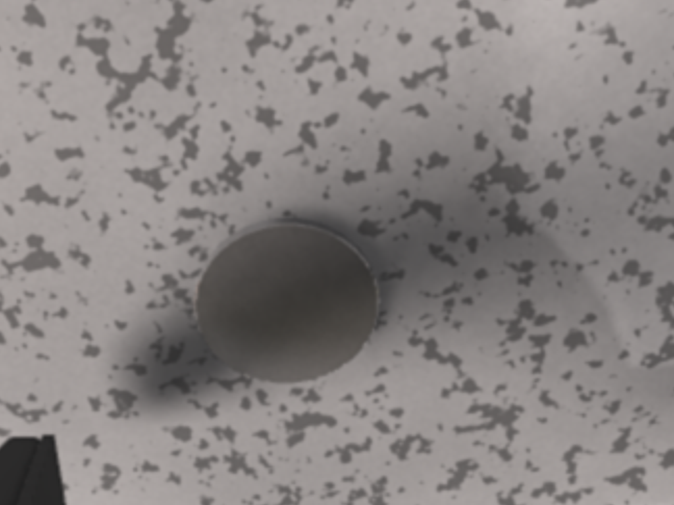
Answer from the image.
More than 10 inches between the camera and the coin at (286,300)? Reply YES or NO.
NO
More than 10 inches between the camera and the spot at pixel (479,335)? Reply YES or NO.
NO
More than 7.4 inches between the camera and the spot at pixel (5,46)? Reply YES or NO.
NO
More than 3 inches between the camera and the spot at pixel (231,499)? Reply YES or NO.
YES
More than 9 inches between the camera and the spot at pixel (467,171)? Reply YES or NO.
NO
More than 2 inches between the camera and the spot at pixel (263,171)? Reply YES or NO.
YES
